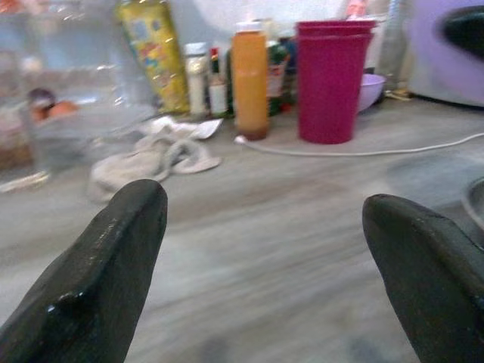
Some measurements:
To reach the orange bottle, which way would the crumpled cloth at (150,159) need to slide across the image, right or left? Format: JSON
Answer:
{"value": "right"}
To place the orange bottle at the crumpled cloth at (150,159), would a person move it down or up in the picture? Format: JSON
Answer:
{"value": "down"}
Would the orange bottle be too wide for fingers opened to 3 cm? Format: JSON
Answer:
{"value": true}
